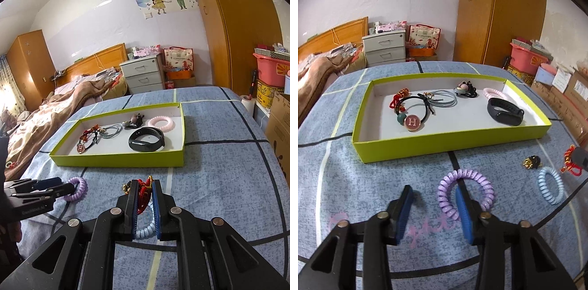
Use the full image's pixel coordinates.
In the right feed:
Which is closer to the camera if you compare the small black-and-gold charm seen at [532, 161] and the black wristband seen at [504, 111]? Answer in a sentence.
Of the black wristband seen at [504, 111] and the small black-and-gold charm seen at [532, 161], the one nearer the lens is the small black-and-gold charm.
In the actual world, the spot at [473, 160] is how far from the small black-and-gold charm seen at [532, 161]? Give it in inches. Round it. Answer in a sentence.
The actual distance between the spot at [473, 160] and the small black-and-gold charm seen at [532, 161] is close to 3 inches.
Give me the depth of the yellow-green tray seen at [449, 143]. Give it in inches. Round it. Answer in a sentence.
In camera coordinates, the yellow-green tray seen at [449, 143] has a depth of 5 inches.
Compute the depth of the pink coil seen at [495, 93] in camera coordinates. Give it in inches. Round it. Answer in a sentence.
From where the picture was taken, the pink coil seen at [495, 93] is about 10 inches away.
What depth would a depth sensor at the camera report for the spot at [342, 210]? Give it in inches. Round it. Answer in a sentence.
The camera sees the spot at [342, 210] at a depth of 4 inches.
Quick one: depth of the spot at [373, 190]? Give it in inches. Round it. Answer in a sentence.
The estimated depth of the spot at [373, 190] from the camera is 4 inches.
